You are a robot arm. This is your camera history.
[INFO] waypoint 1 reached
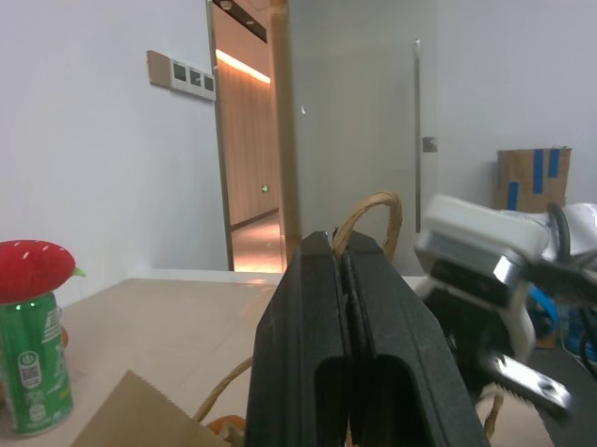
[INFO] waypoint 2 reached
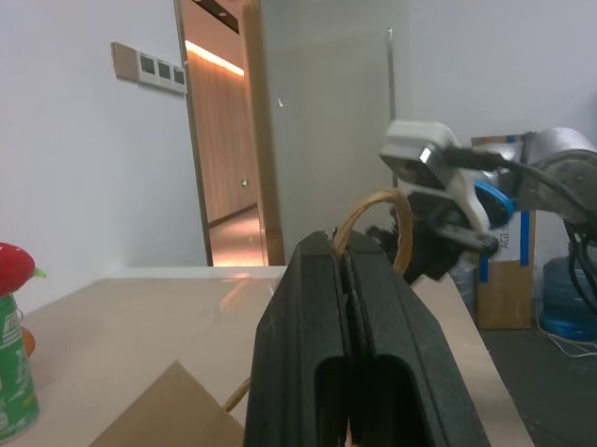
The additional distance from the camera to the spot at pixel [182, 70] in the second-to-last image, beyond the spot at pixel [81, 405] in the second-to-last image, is 70 cm.
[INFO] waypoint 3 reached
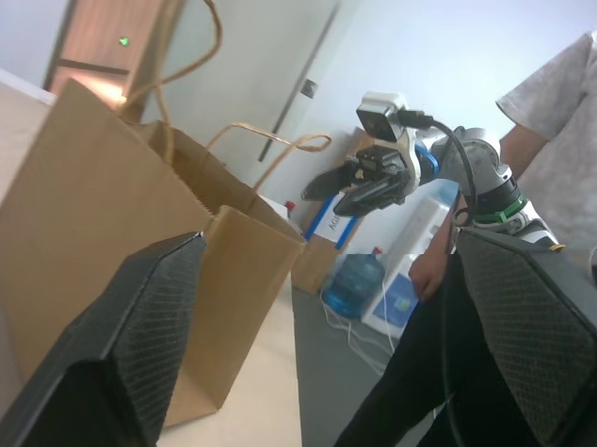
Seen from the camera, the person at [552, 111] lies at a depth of 64 cm.
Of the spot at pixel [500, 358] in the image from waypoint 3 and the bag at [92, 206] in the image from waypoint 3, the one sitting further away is the bag at [92, 206] in the image from waypoint 3.
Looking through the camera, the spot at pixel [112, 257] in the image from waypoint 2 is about 89 cm away.
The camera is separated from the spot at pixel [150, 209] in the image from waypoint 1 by 96 cm.
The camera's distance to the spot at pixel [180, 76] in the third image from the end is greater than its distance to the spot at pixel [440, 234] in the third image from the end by 94 cm.
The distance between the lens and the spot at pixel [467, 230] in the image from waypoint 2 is 25 cm.
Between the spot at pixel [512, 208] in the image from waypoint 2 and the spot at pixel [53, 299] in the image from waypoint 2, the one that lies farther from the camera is the spot at pixel [53, 299] in the image from waypoint 2.
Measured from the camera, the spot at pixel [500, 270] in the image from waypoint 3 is 8 cm away.
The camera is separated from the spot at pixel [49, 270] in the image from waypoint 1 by 37 cm.
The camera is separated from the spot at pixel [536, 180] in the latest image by 58 cm.
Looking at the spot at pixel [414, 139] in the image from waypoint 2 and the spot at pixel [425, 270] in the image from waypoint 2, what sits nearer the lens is the spot at pixel [414, 139] in the image from waypoint 2.
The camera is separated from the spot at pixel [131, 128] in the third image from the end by 90 cm.
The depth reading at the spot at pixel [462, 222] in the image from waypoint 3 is 48 cm.
